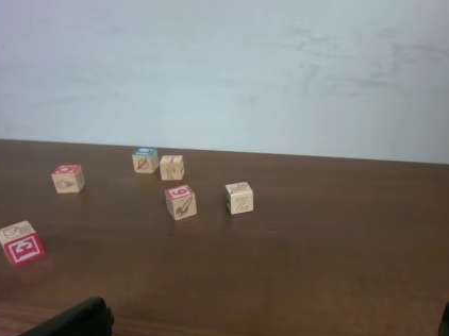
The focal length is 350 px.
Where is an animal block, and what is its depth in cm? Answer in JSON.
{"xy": [145, 155], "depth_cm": 54.0}
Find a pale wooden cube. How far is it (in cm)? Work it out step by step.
Location: (239, 191)
Endpoints: (237, 182), (241, 212)
Size in pixels = sqrt((241 - 237)^2 + (212 - 182)^2) = 30 px
Real size ≈ 3.9 cm
Depth = focal length * real size / size in pixels = 350 * 3.9 / 30 = 45.5 cm
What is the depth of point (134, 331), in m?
0.29
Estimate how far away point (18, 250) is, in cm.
35.4
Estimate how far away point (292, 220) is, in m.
0.45
